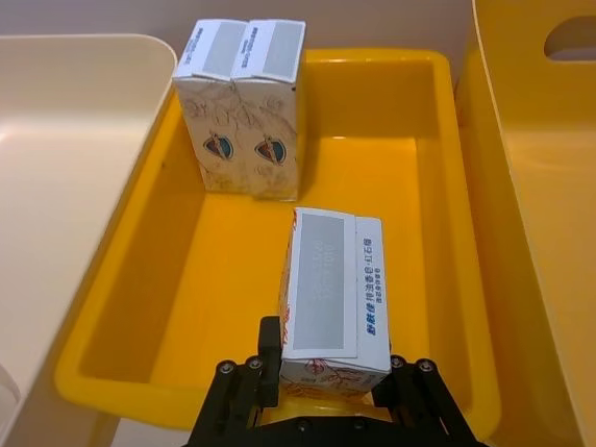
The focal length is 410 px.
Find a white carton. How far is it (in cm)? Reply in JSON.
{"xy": [333, 318], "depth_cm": 14.2}
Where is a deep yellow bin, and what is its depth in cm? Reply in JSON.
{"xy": [178, 291], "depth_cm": 26.4}
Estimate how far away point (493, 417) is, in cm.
14.7
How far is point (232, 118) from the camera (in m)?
0.244
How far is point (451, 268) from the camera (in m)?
0.191
